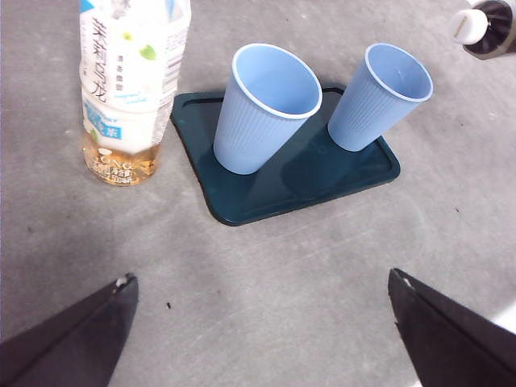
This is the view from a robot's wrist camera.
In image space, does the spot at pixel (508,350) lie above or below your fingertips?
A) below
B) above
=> A)
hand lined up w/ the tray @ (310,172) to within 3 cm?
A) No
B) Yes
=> A)
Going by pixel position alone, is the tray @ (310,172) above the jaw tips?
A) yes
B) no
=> A)
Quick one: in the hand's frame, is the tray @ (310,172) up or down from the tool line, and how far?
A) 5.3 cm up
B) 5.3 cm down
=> B)
